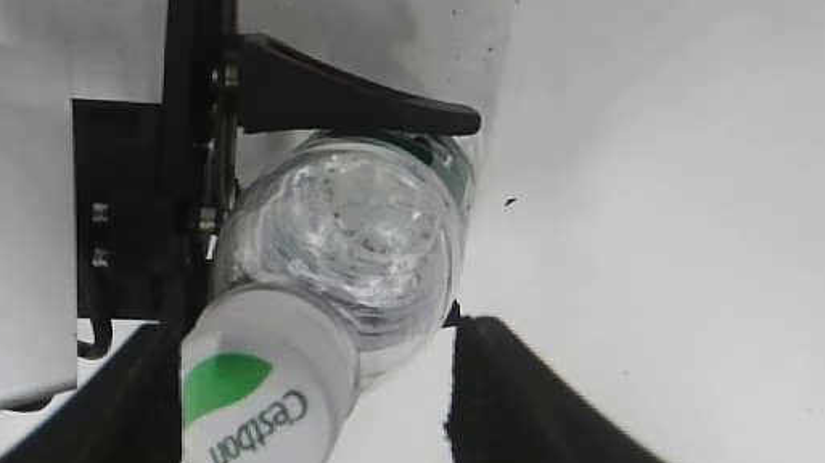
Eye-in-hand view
**If the hand sits mid-frame, which side of it, right or left, has less room to spare because of the white cap at [269, 362]?**
left

**In a depth map where nearer surfaces are rendered brighter, which of the white cap at [269, 362] or the bottle at [341, 248] would appear brighter?**
the white cap

**In a depth map coloured red for near and blue for far, would the bottle at [341, 248] be bluer than the white cap at [269, 362]?**
yes

